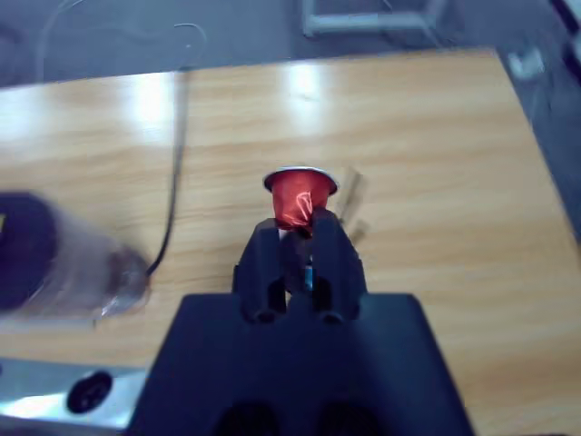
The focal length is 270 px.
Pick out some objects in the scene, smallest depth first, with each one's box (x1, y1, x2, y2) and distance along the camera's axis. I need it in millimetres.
clear plastic container: [0, 193, 150, 320]; 234 mm
black cable: [147, 69, 191, 276]; 455 mm
gray metal frame: [302, 0, 448, 38]; 1529 mm

